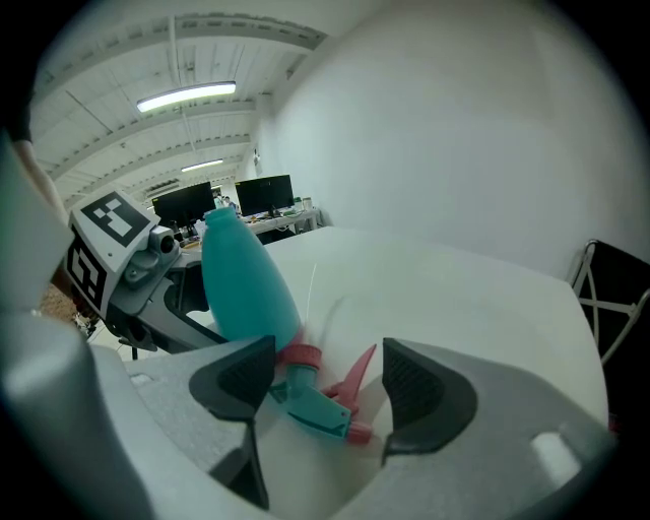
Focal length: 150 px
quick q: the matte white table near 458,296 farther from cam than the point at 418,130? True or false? False
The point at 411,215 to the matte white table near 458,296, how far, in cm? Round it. 104 centimetres
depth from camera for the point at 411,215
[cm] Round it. 104 centimetres
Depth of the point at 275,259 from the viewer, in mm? 435 millimetres
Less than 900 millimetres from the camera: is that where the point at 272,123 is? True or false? False
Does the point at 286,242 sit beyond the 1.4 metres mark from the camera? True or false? False
